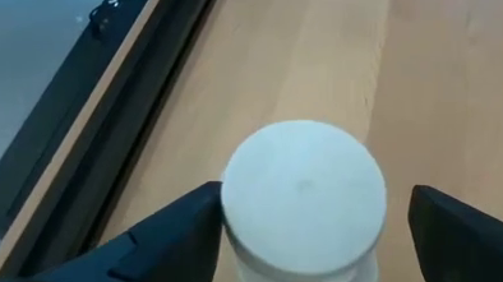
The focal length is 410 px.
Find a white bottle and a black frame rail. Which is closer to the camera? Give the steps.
White bottle: at (304, 183), depth ~ 9.4 cm
Black frame rail: at (70, 215), depth ~ 15.6 cm
Compare the depths: 9.4 < 15.6
Closer to the camera: white bottle
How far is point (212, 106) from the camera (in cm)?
20.3
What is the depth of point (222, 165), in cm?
18.9
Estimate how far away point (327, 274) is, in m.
0.09
